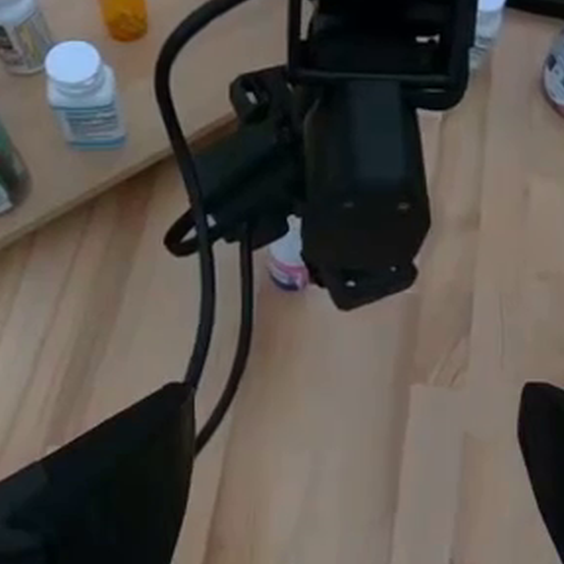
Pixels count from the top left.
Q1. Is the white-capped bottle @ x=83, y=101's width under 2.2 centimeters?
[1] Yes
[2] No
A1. 2

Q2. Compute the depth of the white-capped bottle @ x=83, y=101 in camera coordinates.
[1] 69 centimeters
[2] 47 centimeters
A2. 2

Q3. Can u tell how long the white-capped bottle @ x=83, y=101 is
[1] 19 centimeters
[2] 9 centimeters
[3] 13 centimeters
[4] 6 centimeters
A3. 2

